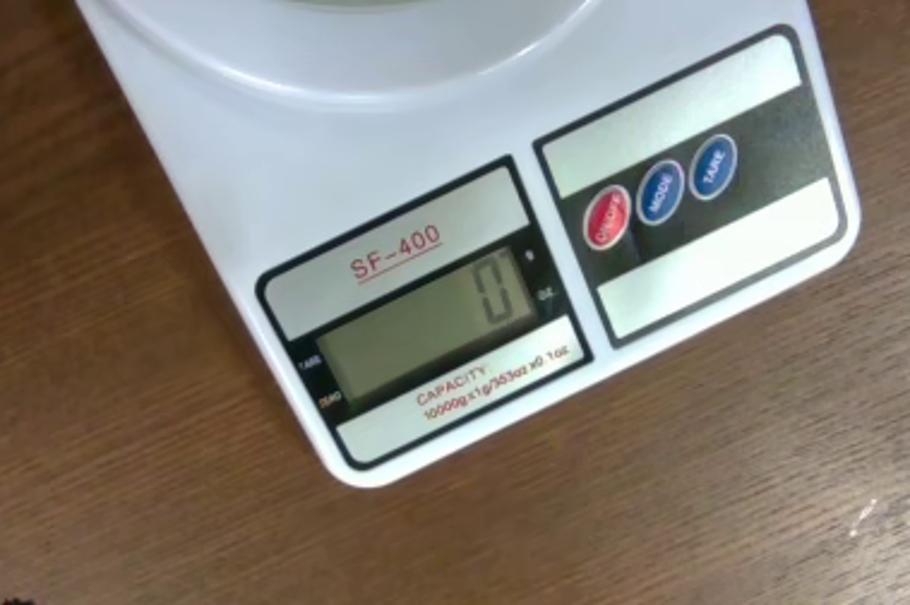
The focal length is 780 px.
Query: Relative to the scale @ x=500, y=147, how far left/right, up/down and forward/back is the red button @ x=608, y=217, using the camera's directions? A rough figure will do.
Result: right: 3 cm; down: 1 cm; forward: 1 cm
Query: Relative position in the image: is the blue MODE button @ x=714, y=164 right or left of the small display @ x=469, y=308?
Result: right
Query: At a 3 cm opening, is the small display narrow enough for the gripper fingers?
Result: yes
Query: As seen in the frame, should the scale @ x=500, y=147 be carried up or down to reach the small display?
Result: down
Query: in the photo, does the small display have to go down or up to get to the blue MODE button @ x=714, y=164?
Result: up
